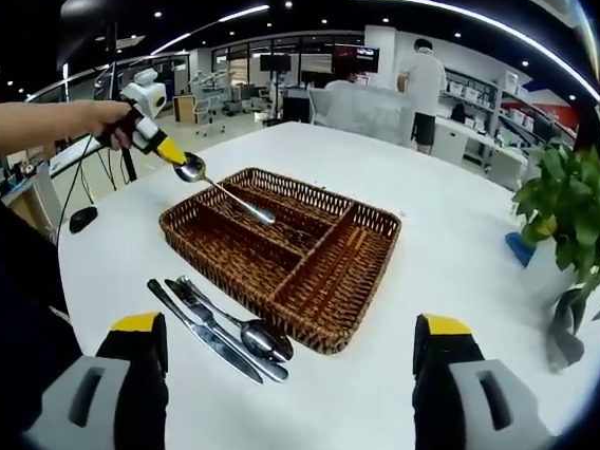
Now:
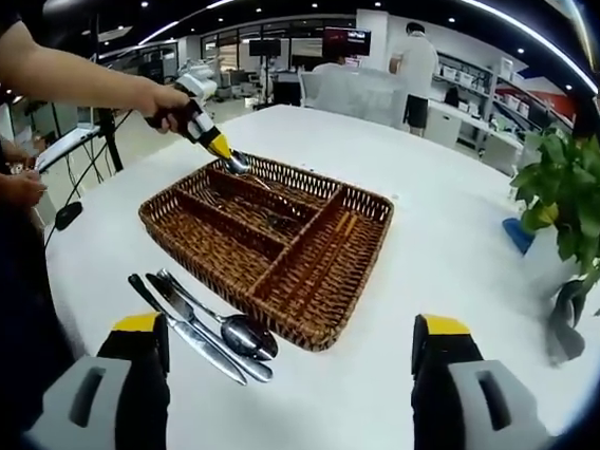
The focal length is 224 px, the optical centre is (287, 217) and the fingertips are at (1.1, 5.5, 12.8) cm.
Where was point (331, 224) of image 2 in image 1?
[342, 238]
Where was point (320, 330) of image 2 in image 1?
[335, 332]
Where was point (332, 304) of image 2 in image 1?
[343, 312]
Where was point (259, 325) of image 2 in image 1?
[276, 329]
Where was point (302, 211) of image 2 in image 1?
[316, 226]
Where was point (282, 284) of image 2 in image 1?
[298, 293]
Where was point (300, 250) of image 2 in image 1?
[314, 262]
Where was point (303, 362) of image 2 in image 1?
[317, 365]
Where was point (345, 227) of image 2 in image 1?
[356, 242]
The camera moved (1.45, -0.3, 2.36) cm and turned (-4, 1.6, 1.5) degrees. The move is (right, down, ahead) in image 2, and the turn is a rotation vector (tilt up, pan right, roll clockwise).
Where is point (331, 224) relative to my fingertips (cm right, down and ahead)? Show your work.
In image 1: (342, 238)
Lens distortion: small
With the camera's turn undone = (342, 238) rotated by (4, -1.6, -1.5) degrees = (336, 221)
Disparity in x = 336 - 331 = 5 px, too small to triangulate
Depth by eye ~ 35.6 cm
Right of the camera = (x - centre x) * depth / focal length = (331 - 287) * 35.6 / 224 = 7.0 cm
Down from the camera = (y - centre y) * depth / focal length = (224 - 217) * 35.6 / 224 = 1.1 cm
From the fingertips = (right, down, depth) - fingertips = (7.0, 1.1, 35.6) - (1.1, 5.5, 12.8) = (5.9, -4.4, 22.8) cm
Would the fingertips close on that exact spot? no
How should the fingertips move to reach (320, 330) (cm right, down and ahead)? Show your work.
In image 1: (335, 332)
Lens distortion: too large to triangulate
Depth by eye ~ 22.9 cm
Right of the camera ~ 3.7 cm
Down from the camera ~ 12.7 cm
From the fingertips = (right, down, depth) - fingertips = (3.7, 12.7, 22.9) - (1.1, 5.5, 12.8) = (2.6, 7.2, 10.1) cm
Would the fingertips close on that exact spot? no
